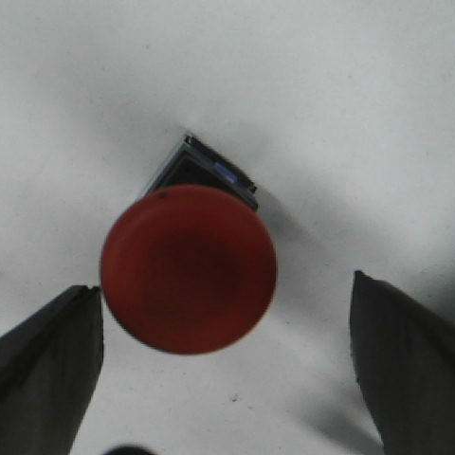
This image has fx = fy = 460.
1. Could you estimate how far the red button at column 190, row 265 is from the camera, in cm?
9.8
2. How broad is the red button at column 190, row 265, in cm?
3.8
